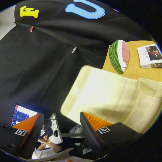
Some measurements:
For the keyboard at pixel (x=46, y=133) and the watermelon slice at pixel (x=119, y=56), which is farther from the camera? The keyboard is more distant.
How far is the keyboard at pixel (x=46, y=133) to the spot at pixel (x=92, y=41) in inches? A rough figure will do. It's about 57 inches.
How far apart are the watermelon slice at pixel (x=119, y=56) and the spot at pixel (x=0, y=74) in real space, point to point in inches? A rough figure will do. About 47 inches.
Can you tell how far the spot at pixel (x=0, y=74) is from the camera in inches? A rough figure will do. Roughly 19 inches from the viewpoint.
